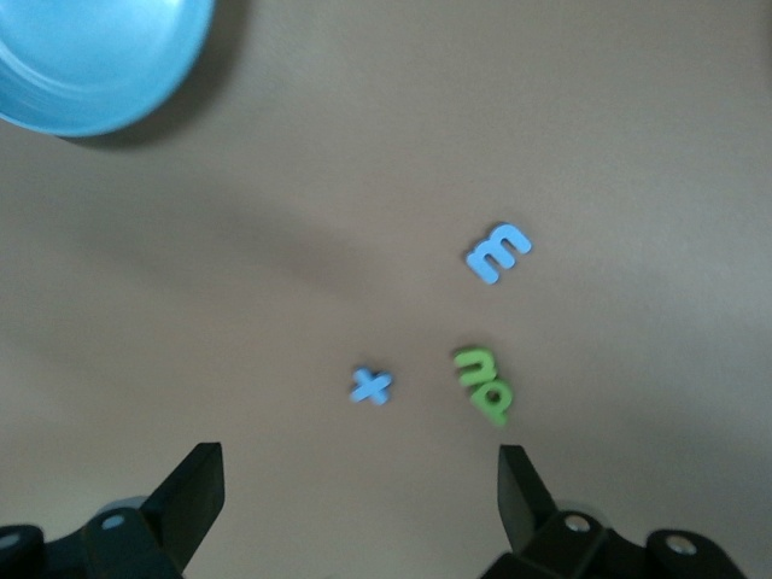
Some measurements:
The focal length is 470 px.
Estimate the distance between the camera and the glossy medium-blue round plate near [87, 65].
a: 2.7 inches b: 11.1 inches c: 5.5 inches
Answer:
b
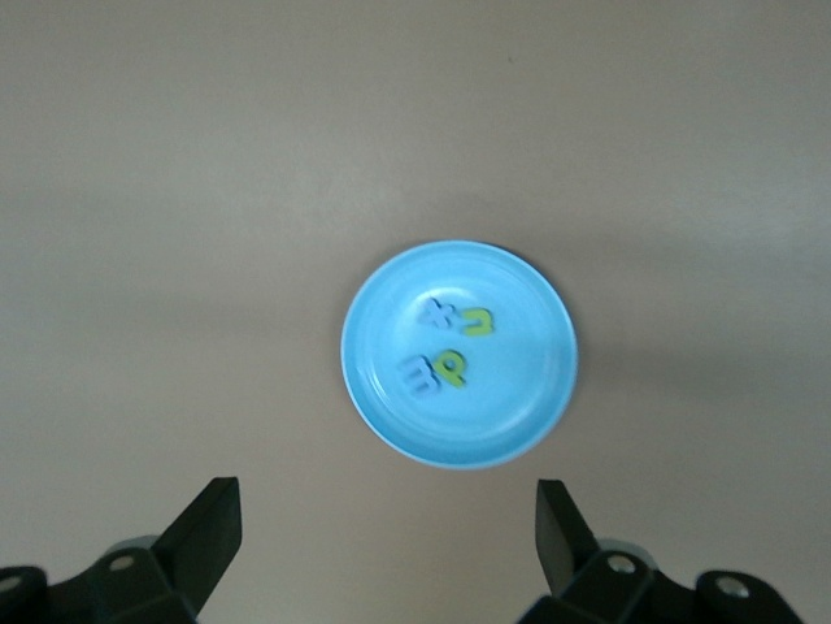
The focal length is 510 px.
Estimate the distance between the camera and the blue plate near [460, 343].
a: 2.1 inches b: 17.5 inches c: 8.6 inches d: 4.3 inches
Answer:
b
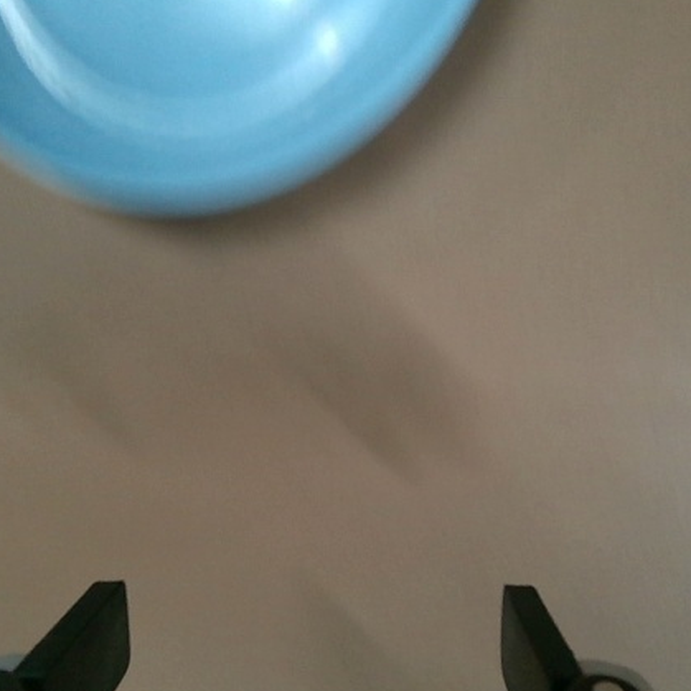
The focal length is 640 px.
Estimate the distance between the camera and the glossy medium-blue round plate near [182, 96].
a: 7.9 inches b: 5.4 inches
Answer:
a
